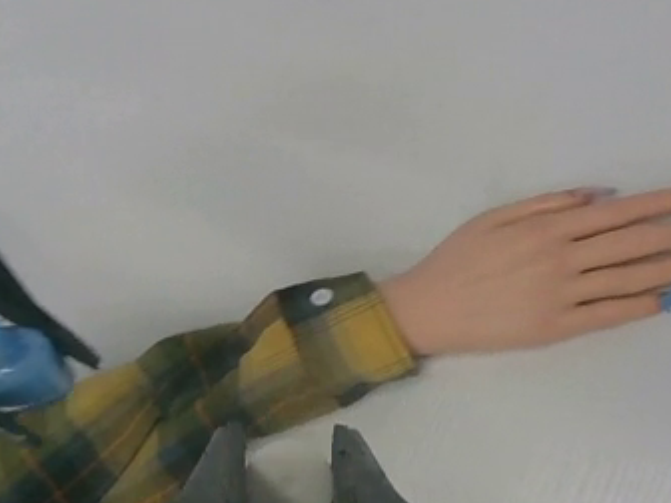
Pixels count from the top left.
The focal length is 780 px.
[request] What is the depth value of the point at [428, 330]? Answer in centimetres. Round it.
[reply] 44cm
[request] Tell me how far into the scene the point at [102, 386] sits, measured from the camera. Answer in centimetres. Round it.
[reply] 50cm
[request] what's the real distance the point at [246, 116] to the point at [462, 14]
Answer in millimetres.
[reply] 169mm
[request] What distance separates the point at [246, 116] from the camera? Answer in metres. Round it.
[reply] 0.60m
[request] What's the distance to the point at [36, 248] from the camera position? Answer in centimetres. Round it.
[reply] 64cm
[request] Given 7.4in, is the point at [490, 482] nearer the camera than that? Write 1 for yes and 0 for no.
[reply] 0
